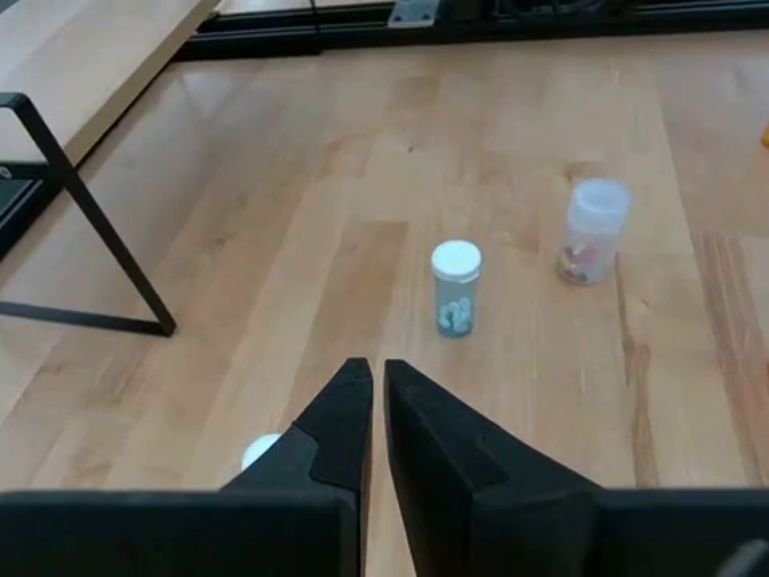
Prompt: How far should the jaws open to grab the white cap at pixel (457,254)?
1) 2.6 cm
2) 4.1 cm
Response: 1

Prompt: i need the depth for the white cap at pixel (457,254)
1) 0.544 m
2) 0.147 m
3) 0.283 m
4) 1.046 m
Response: 3

